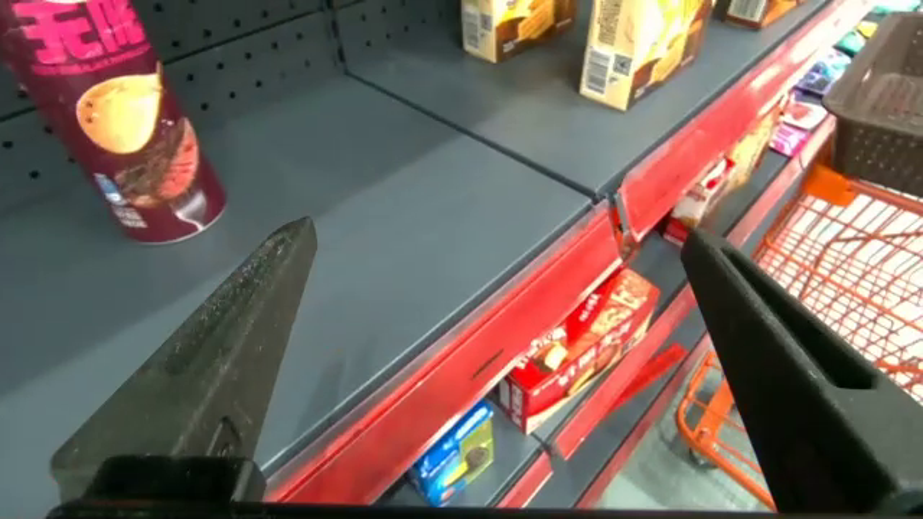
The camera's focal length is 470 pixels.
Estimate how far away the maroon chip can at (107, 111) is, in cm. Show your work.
True size ≈ 5.6 cm
Edges: (59, 136), (163, 84)
Size in pixels = √((163 - 59)² + (136 - 84)²) = 116 px
Depth = focal length · true size / size in pixels = 470 · 5.6 / 116 = 22.7 cm
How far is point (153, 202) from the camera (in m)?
0.267
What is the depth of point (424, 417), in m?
0.242
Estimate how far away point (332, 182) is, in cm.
31.2
